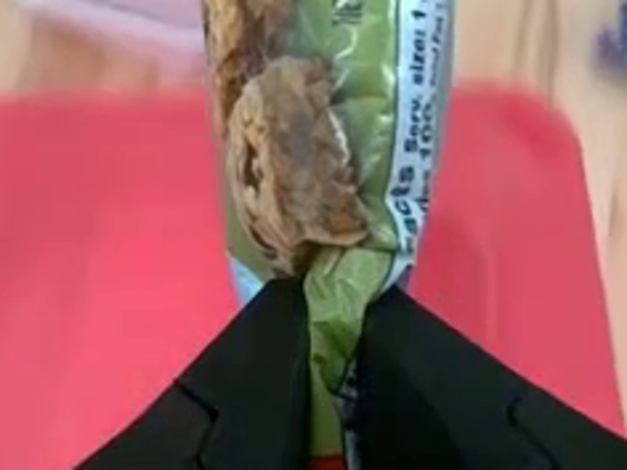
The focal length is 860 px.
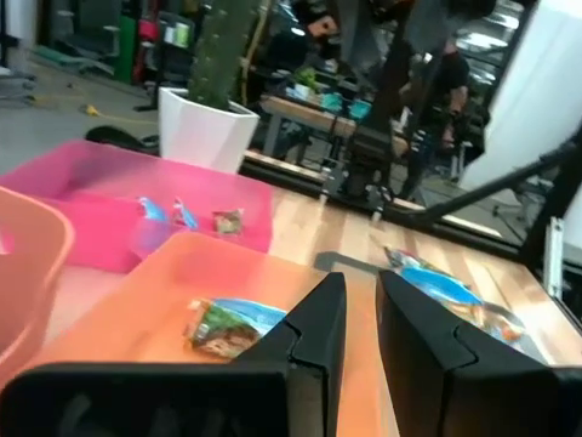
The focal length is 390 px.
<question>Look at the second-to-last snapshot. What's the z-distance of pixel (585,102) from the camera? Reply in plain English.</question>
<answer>It's about 29.4 centimeters away.</answer>
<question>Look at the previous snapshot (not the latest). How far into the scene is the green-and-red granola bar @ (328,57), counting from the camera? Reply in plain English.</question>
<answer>It's roughly 10.0 centimeters from the lens.</answer>
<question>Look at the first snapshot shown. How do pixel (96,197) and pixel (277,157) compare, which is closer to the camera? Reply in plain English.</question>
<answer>Pretty sure it's pixel (277,157).</answer>
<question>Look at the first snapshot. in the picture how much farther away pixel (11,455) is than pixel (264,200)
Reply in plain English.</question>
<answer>I'd say 14.9 centimeters.</answer>
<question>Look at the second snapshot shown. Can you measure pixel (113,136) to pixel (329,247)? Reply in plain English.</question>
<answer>About 41.2 centimeters.</answer>
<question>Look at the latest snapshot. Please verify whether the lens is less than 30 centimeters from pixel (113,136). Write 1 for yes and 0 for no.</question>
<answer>0</answer>
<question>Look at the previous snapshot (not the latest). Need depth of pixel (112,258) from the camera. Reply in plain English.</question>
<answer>I'd estimate 27.1 centimeters.</answer>
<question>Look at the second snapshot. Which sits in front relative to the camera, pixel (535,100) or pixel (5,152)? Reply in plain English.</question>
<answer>I'd say pixel (5,152).</answer>
